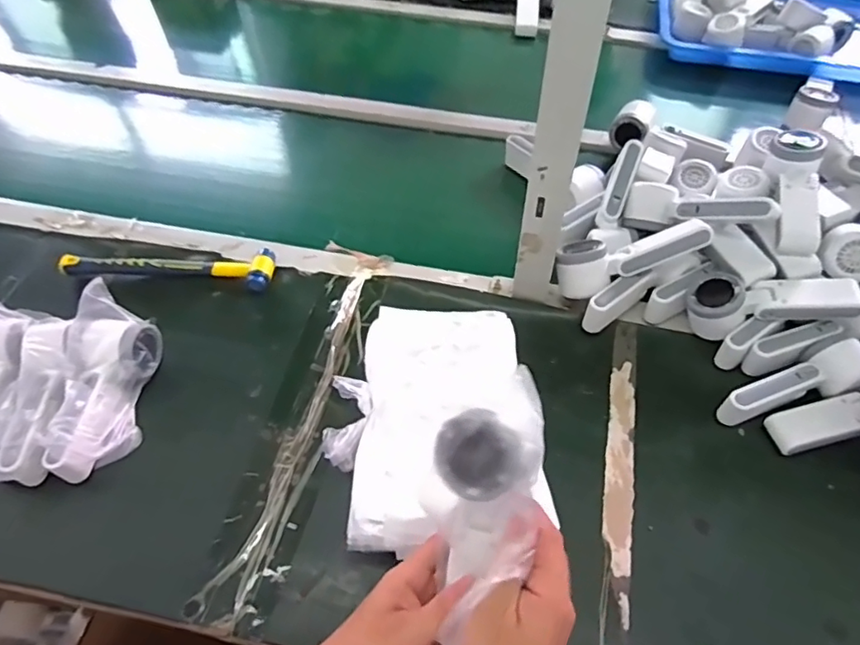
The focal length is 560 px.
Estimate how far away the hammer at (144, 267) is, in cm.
67.1
